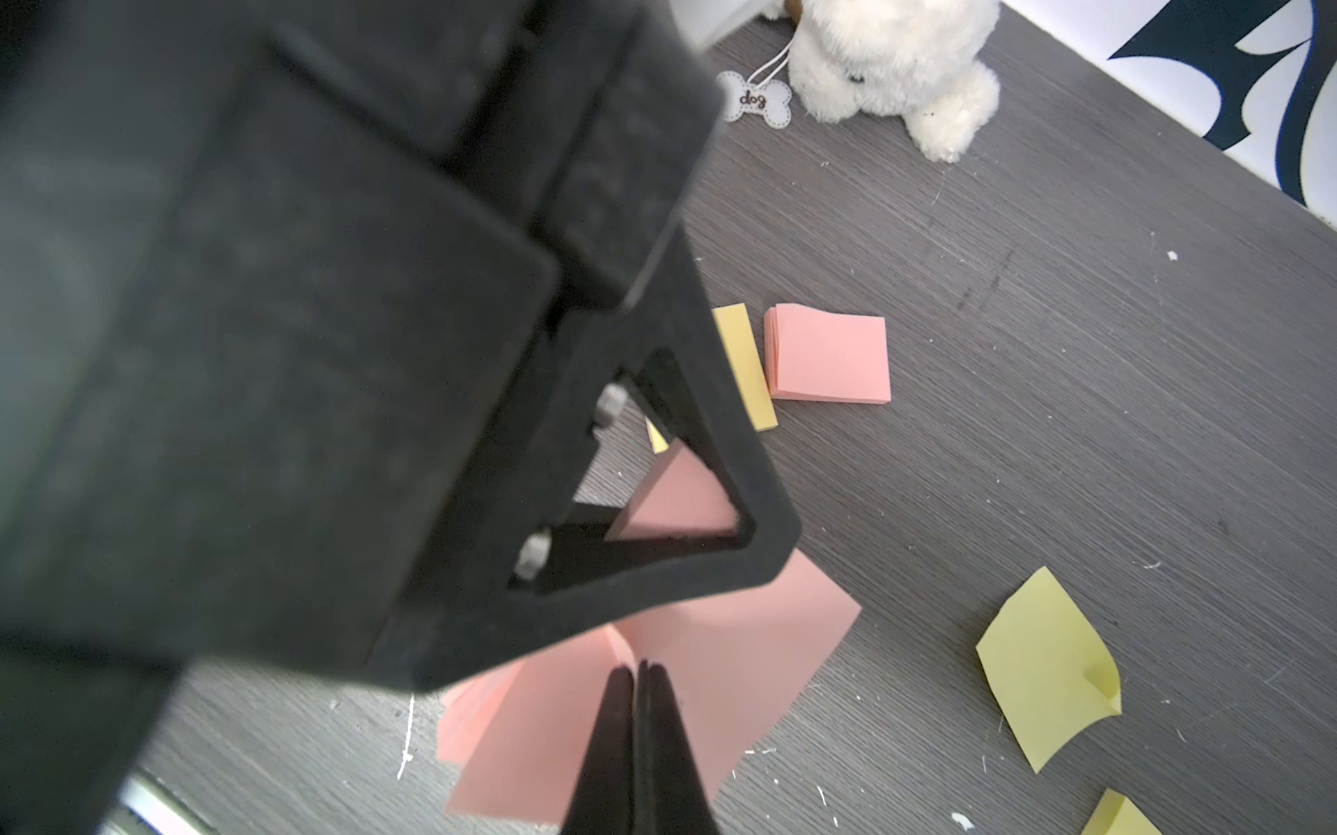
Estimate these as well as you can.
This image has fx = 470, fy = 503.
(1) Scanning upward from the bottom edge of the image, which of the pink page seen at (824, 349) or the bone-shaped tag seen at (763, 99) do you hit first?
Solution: the pink page
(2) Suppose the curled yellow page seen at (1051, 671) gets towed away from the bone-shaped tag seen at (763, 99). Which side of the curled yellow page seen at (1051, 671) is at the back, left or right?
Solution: left
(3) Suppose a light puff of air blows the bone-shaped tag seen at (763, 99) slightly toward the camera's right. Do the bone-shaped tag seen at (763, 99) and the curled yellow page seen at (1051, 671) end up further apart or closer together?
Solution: closer together
